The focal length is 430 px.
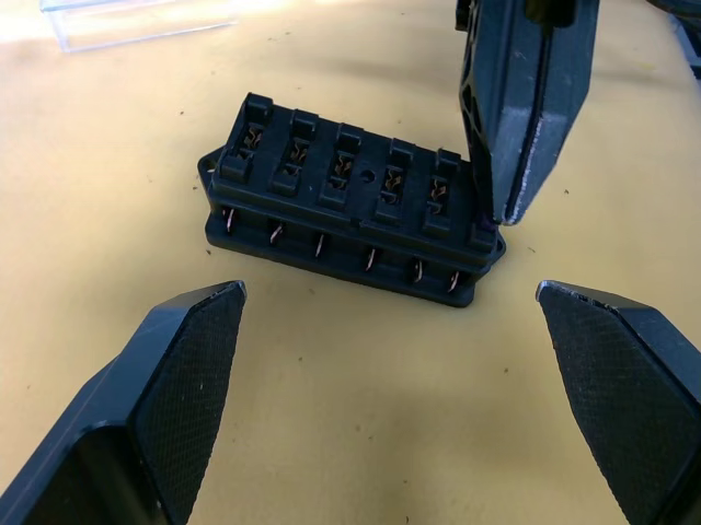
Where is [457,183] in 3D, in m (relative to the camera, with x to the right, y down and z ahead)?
(0.034, -0.026, 0.133)

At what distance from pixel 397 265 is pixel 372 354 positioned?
2.9cm

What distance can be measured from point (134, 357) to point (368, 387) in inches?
2.85

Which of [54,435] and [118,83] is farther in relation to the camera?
[118,83]

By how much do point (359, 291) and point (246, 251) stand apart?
0.038m

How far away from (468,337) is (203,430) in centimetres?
8.3

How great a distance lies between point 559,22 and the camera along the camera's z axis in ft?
0.341

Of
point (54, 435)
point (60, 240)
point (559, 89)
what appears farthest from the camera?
point (60, 240)

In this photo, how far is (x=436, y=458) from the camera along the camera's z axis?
11.4 cm

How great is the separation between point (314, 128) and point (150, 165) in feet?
0.208

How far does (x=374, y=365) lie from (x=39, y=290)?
0.101 m

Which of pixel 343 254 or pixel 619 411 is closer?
pixel 619 411

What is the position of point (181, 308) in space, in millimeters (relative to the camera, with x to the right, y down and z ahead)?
(-29, 7, 74)

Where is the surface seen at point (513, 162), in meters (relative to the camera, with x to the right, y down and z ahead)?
(0.044, -0.028, 0.114)

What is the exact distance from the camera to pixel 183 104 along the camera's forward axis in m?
0.169

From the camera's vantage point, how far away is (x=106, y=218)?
142 millimetres

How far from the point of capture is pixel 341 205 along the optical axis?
0.406 ft

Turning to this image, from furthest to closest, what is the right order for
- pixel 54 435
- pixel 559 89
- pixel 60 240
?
pixel 60 240 → pixel 559 89 → pixel 54 435

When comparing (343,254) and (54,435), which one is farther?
(343,254)

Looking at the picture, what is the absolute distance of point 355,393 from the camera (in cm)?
12.2

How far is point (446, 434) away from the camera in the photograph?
0.117m

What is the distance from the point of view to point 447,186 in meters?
0.133

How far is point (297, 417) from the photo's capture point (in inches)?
4.62
